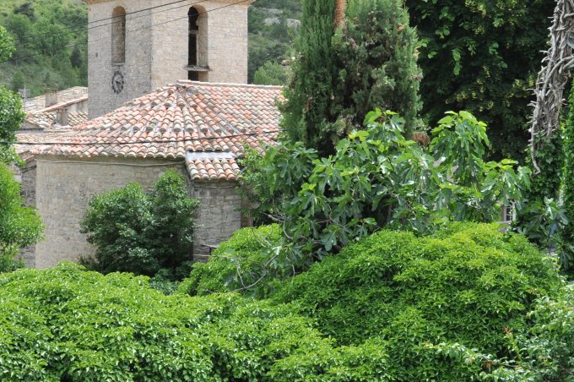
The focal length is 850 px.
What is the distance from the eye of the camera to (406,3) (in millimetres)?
16761

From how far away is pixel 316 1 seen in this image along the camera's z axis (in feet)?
42.7

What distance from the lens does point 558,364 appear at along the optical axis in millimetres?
7488

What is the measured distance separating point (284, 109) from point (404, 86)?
196 cm

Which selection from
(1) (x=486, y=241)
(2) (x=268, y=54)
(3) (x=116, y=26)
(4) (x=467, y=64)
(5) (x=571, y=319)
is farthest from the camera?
(2) (x=268, y=54)

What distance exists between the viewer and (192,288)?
11.8 meters

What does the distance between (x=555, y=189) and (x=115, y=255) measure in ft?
31.2

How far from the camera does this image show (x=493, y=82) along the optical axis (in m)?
16.2

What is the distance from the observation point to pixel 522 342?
311 inches

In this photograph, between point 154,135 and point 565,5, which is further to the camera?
point 154,135

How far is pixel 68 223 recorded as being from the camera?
1989 cm

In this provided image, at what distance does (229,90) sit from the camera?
21.6 metres

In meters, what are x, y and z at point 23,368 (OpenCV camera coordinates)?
(-2.24, 1.51, 7.73)

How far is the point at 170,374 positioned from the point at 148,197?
395 inches

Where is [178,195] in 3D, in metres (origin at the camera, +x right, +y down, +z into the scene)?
(-2.14, 0.08, 17.44)

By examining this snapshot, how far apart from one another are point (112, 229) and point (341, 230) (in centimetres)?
830

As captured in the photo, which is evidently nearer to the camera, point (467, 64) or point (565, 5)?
point (565, 5)

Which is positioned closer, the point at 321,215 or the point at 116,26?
the point at 321,215

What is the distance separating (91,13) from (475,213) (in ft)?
65.2

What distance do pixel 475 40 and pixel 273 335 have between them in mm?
9438

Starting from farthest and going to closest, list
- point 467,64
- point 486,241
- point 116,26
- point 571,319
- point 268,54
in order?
point 268,54
point 116,26
point 467,64
point 486,241
point 571,319

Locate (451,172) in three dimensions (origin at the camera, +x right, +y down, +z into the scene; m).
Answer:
(2.10, -0.23, 10.81)

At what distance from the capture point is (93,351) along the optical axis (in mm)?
8031
